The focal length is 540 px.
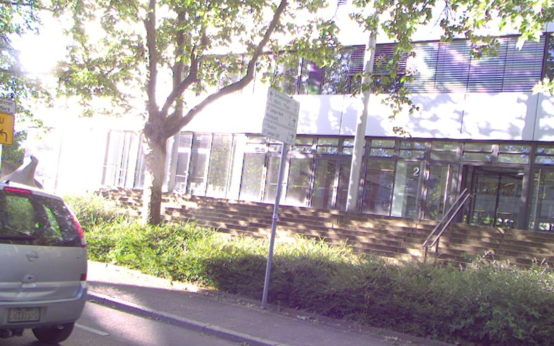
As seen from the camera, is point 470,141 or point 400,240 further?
point 470,141

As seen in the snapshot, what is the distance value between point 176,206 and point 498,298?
1496cm

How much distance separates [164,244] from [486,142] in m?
14.0

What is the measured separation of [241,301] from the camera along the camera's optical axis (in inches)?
372

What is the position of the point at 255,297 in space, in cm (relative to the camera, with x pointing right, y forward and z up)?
(-39, 952, -214)

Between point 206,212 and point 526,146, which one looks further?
point 526,146

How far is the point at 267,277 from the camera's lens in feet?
30.7

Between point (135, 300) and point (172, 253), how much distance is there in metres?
2.23

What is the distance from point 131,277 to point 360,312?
4782 millimetres

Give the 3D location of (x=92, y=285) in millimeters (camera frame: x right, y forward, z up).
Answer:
(-1853, 5321, -1087)

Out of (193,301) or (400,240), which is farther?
(400,240)

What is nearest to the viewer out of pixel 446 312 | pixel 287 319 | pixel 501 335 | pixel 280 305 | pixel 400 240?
pixel 501 335

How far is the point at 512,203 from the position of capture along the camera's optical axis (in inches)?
2052

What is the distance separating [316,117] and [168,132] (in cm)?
1280

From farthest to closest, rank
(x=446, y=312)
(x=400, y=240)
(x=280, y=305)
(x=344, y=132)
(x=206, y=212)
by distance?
1. (x=344, y=132)
2. (x=206, y=212)
3. (x=400, y=240)
4. (x=280, y=305)
5. (x=446, y=312)

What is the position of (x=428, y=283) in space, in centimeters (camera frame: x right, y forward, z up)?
(237, 839, -168)

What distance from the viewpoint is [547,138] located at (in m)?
19.2

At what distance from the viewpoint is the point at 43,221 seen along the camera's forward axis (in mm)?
5563

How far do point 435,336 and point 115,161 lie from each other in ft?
87.0

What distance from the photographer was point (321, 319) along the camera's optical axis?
8.70m

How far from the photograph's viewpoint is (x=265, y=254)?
10253 millimetres

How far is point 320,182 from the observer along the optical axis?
3299 centimetres

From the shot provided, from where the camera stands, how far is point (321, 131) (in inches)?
935
